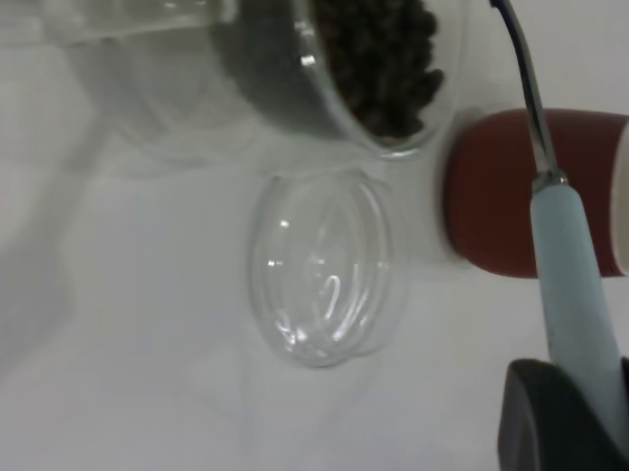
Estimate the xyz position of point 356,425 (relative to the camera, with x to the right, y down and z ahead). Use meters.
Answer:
(0.020, 0.091, 0.325)

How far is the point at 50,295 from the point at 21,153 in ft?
0.13

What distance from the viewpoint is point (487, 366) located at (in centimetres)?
44.1

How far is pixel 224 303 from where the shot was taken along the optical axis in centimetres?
24.9

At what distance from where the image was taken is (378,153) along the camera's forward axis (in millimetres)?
183

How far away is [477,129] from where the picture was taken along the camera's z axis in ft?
1.21

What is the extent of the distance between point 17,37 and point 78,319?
8.0cm

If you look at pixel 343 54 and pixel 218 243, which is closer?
pixel 343 54

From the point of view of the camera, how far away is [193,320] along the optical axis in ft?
0.78

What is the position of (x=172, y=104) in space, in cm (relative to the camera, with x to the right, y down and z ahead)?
(-4.6, -4.2, 22.4)

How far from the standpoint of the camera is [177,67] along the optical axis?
0.714 feet

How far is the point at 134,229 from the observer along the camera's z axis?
0.709 feet

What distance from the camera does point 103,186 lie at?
206 millimetres

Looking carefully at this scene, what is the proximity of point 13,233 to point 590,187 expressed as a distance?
0.25m

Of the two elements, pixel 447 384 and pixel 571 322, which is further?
pixel 447 384

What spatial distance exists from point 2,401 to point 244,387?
0.10m

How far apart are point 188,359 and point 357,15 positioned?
0.13 meters

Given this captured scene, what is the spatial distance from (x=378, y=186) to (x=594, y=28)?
34.0cm

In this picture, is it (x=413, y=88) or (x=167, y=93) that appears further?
(x=167, y=93)

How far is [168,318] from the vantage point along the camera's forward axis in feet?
0.75

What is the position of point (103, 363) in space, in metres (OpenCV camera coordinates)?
(-0.065, 0.039, 0.211)

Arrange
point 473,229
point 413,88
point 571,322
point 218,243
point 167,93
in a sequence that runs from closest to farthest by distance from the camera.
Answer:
point 571,322 < point 413,88 < point 167,93 < point 218,243 < point 473,229

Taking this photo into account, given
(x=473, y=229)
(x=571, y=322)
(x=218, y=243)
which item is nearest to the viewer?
(x=571, y=322)
